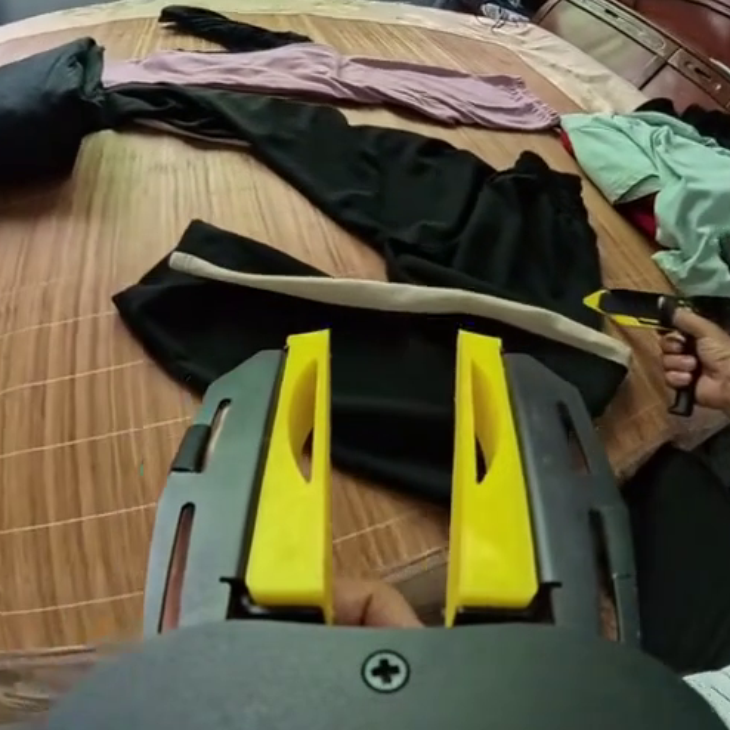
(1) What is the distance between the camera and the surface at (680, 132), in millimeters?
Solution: 701
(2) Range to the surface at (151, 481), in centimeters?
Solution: 33.9
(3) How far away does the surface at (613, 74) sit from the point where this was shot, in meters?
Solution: 1.242
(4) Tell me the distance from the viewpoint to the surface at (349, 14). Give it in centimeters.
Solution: 115.9
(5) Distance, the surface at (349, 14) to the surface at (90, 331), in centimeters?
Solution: 144.2
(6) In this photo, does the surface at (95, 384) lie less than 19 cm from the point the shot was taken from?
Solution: no
